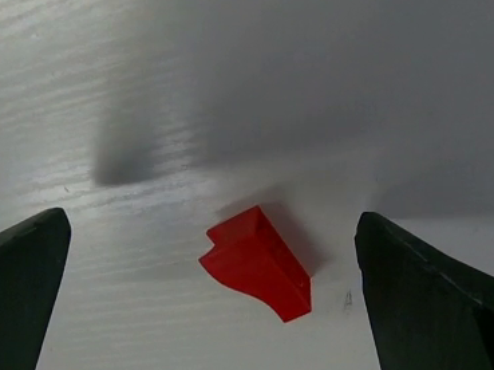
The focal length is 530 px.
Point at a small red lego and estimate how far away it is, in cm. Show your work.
Pixel: (249, 259)
Edges: (221, 222), (291, 319)
Size in the image = √((291 − 221)² + (319 − 222)²) = 120 px
True size ≈ 3.6 cm
Distance = focal length × true size ÷ size in the image = 530 × 3.6 ÷ 120 = 15.9 cm
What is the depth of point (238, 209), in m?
0.157
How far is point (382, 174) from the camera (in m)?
0.147
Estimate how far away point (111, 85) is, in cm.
14.4
